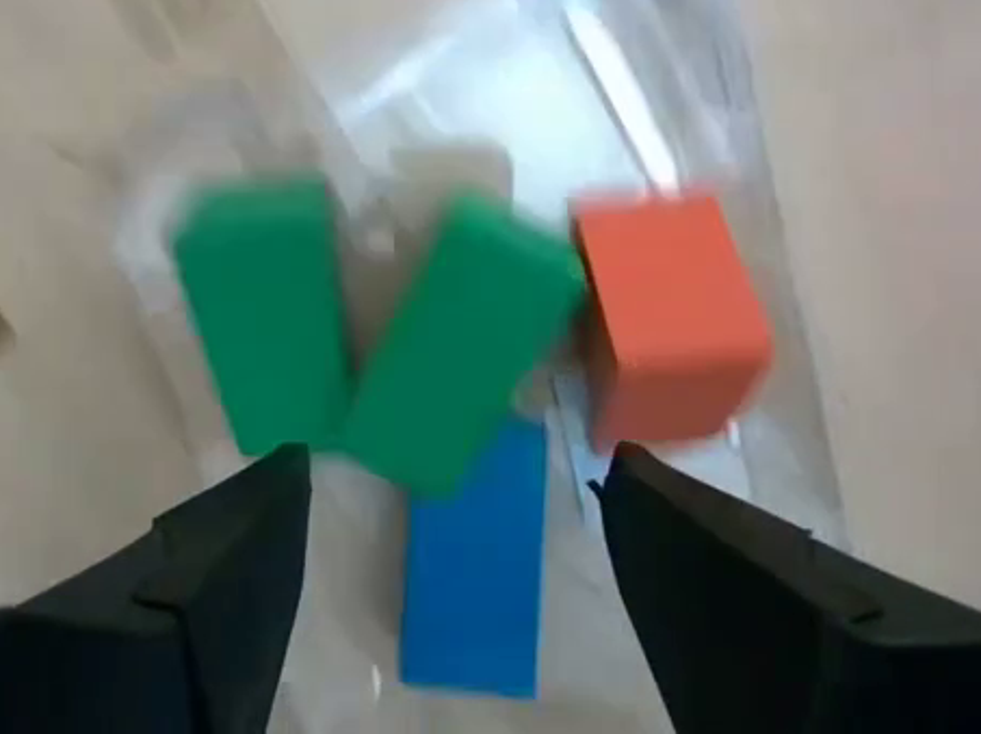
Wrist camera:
**Question:** If x-coordinates increased from the right edge toward the left edge, would the green block located at (492, 299) have a lower x-coordinate than the red block located at (681, 347)?
**Answer:** no

**Question:** Measuring each object's horizontal distance from the right edge of the image, which is farther, the red block located at (681, 347) or the green block located at (492, 299)?
**Answer:** the green block

